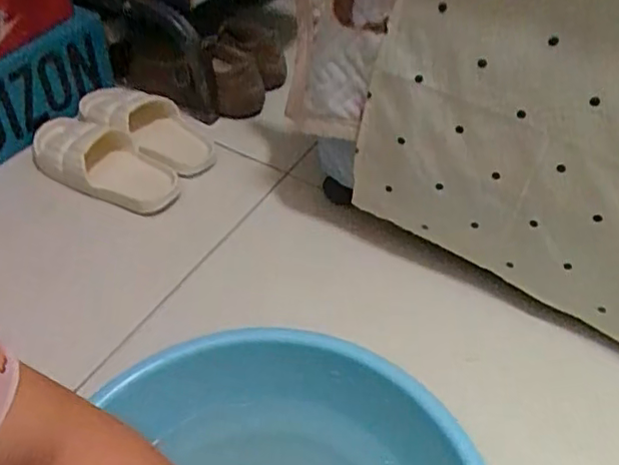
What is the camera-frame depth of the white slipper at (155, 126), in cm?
90.6
